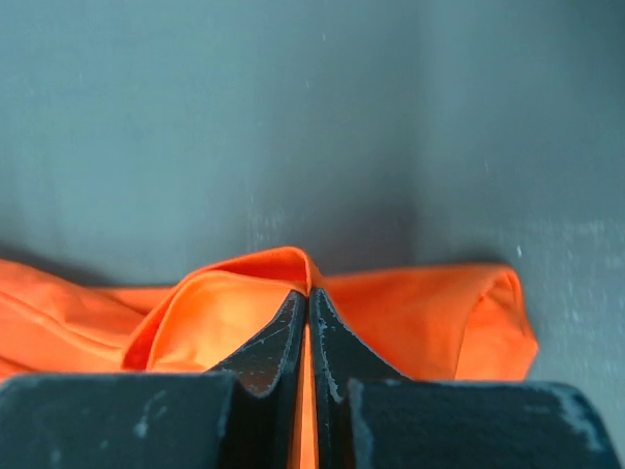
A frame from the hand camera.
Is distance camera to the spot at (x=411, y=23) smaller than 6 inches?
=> No.
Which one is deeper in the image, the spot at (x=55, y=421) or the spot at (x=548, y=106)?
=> The spot at (x=548, y=106).
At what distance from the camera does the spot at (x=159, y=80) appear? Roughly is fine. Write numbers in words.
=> Eleven inches.
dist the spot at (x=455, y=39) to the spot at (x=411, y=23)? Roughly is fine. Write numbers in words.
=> One inch.
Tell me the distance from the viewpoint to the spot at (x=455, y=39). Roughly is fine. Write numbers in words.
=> Eight inches.
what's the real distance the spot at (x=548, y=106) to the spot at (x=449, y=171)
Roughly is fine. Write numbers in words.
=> Two inches.
